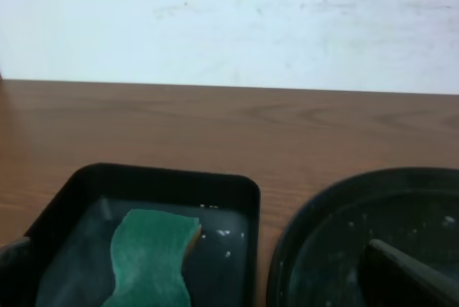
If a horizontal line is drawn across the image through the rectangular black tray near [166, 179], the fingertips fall below it.
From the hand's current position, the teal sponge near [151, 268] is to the left.
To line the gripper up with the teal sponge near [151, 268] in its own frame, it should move 4 cm left and 13 cm down.
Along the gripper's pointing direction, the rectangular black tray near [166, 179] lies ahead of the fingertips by 22 cm.
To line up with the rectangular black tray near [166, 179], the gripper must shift left.
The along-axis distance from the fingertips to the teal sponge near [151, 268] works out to 11 cm.
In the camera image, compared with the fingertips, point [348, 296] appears lower.
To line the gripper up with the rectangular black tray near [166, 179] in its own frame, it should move 3 cm left and 11 cm down.
